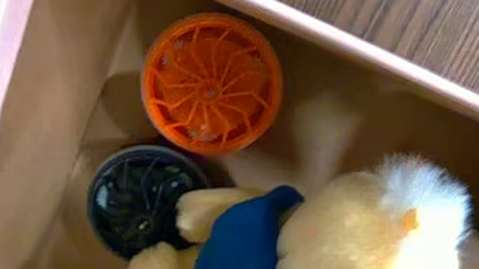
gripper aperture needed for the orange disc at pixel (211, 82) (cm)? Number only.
5.2
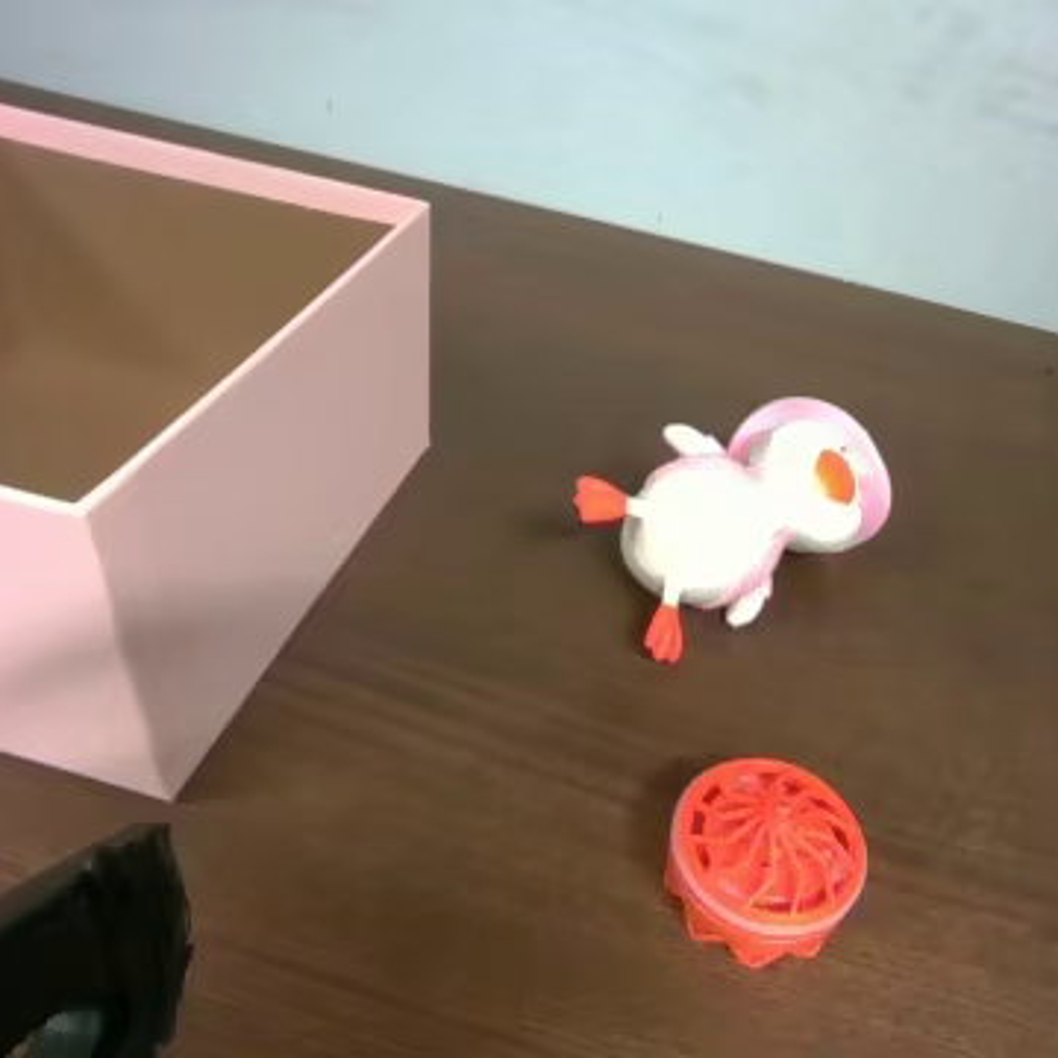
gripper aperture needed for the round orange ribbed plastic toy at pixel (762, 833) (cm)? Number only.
4.9
